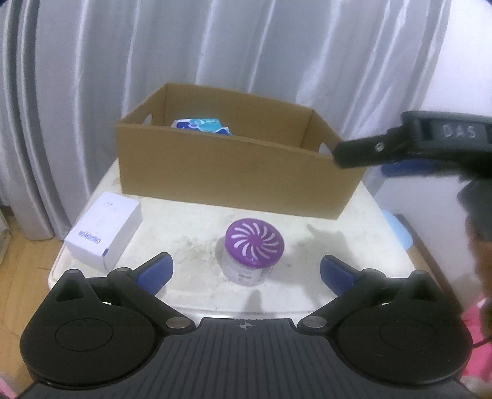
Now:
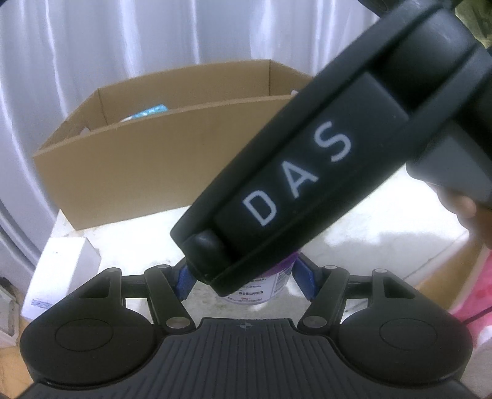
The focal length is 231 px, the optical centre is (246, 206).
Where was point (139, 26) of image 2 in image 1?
[215, 42]
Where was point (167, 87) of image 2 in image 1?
[224, 105]
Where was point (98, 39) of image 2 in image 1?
[178, 38]
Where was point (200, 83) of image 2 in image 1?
[251, 111]
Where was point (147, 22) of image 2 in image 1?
[223, 40]
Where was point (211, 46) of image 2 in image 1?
[267, 81]
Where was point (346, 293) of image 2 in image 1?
on the gripper
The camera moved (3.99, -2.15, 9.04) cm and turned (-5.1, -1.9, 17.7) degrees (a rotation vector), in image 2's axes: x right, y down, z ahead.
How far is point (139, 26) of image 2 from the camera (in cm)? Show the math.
In image 1: (215, 42)
Lens distortion: too large to triangulate
Depth ≈ 33.3 cm
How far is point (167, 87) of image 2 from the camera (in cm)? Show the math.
In image 1: (224, 105)
Lens distortion: too large to triangulate
Depth ≈ 36.4 cm
